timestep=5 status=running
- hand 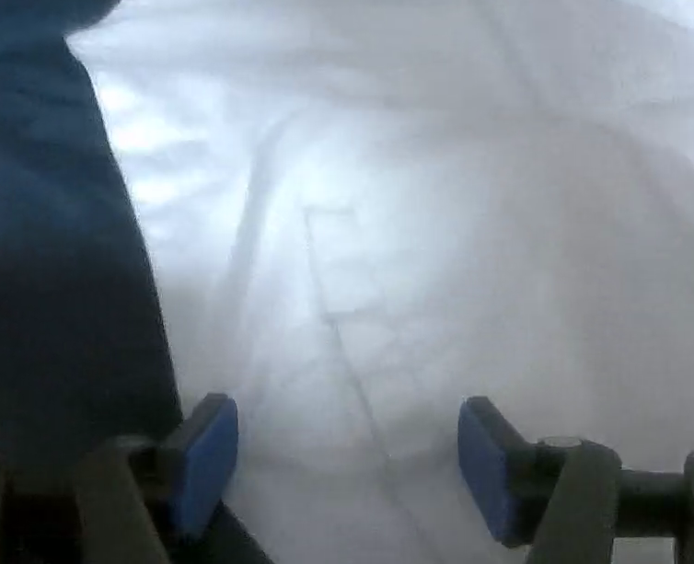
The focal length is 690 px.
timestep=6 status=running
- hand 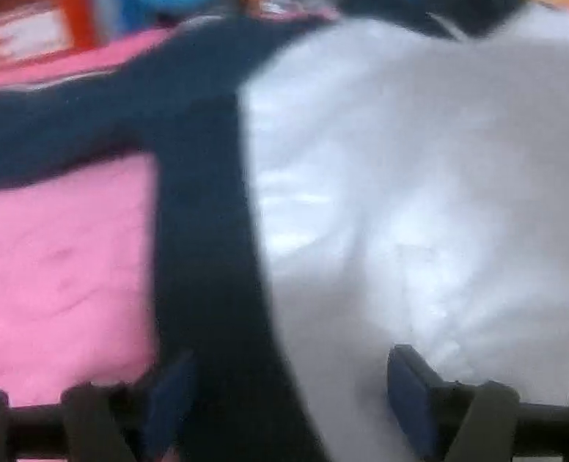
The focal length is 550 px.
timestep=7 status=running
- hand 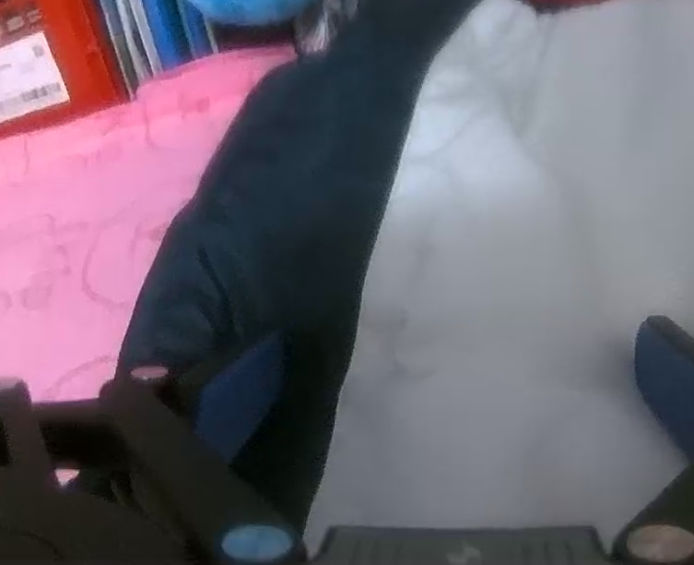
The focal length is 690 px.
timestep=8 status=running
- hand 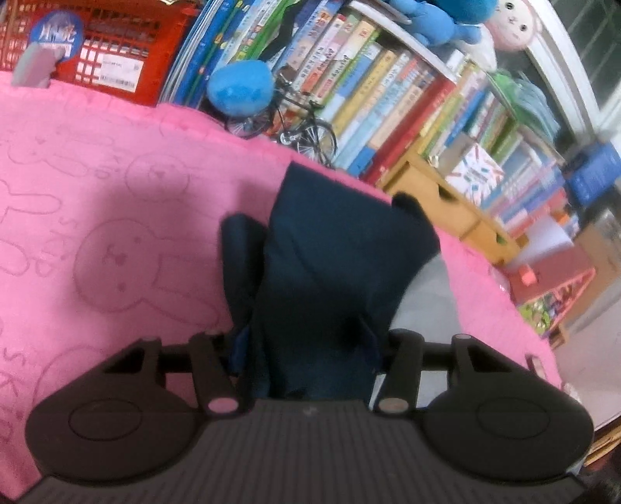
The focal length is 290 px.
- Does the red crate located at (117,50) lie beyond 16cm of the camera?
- Yes.
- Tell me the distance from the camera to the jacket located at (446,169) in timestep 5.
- 23.6cm.
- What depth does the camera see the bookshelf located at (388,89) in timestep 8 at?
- 37.1cm.
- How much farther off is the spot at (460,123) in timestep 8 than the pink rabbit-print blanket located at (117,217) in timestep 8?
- 27.2cm.
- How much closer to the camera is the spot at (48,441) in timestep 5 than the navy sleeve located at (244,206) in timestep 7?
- 5.6cm.
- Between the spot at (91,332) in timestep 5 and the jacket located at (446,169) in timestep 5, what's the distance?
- 13.3cm.
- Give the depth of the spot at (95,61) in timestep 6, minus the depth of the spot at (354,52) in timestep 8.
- 13.6cm.
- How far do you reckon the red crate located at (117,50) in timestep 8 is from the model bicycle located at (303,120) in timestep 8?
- 26.8cm.
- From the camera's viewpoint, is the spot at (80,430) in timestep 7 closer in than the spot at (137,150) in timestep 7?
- Yes.
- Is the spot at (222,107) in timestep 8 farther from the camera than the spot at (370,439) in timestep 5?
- Yes.
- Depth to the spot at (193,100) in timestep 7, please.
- 32.2cm.
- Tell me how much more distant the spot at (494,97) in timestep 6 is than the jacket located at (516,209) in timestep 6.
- 8.7cm.
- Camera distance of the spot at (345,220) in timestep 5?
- 21.0cm.
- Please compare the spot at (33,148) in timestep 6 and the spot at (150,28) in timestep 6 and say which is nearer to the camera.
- The spot at (33,148) in timestep 6.
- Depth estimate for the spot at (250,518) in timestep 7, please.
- 7.1cm.
